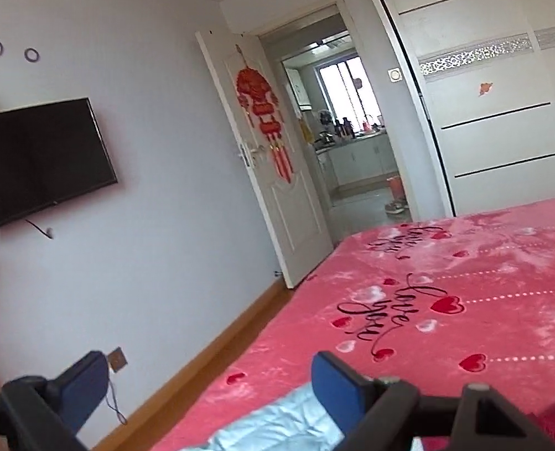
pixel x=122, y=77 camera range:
1.801 metres
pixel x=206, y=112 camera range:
2.299 metres
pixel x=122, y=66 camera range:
1.819 metres
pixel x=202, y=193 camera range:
2.123 metres
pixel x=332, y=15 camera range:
2.702 metres
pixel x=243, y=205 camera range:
2.403 metres
